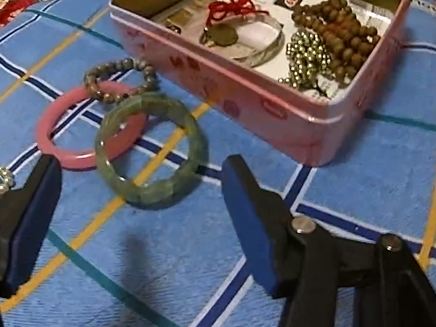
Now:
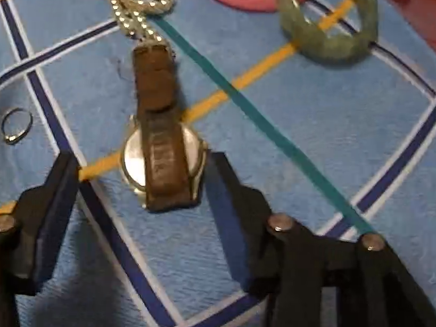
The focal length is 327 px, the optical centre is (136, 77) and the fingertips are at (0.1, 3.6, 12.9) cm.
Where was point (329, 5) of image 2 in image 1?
[158, 142]
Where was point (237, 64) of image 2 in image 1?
[72, 226]
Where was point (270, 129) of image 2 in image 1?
[105, 280]
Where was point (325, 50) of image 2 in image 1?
[144, 198]
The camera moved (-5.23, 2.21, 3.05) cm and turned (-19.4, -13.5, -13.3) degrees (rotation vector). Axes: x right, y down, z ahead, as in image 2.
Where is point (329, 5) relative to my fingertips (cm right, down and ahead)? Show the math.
Same point in image 1: (158, 142)
Lens distortion: too large to triangulate
Depth by eye: about 15.2 cm
Right of the camera: about 10.5 cm
Down from the camera: about -3.9 cm
Offset = (right, down, depth) - fingertips = (10.5, -3.9, 15.2) - (0.1, 3.6, 12.9) = (10.4, -7.5, 2.3) cm
If I closed now, would that point be between the fingertips? no
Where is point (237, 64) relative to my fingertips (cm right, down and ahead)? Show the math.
Same point in image 1: (72, 226)
Lens distortion: too large to triangulate
Depth by eye: about 14.9 cm
Right of the camera: about 4.8 cm
Down from the camera: about -0.7 cm
Offset = (right, down, depth) - fingertips = (4.8, -0.7, 14.9) - (0.1, 3.6, 12.9) = (4.7, -4.3, 2.0) cm
If I closed now, would that point be between the fingertips? no
